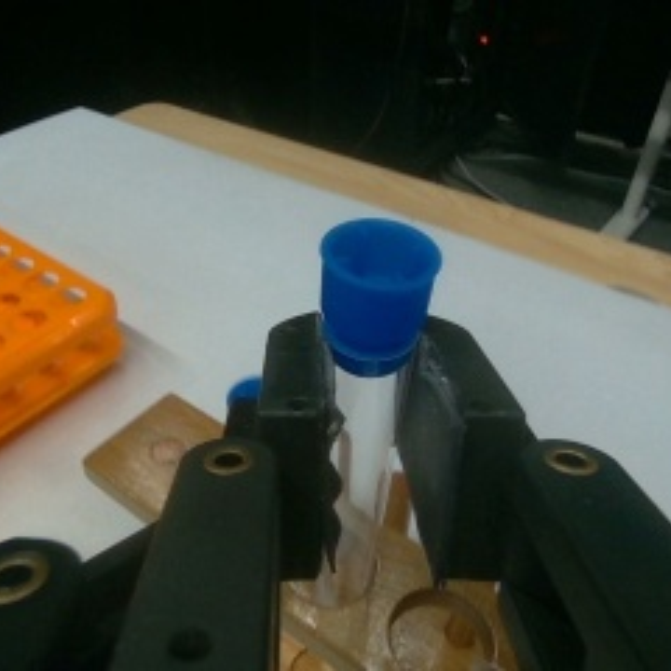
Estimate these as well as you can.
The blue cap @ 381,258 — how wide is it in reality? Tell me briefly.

Somewhere near 0.5 inches.

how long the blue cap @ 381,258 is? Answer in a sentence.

It's 0.8 inches long.

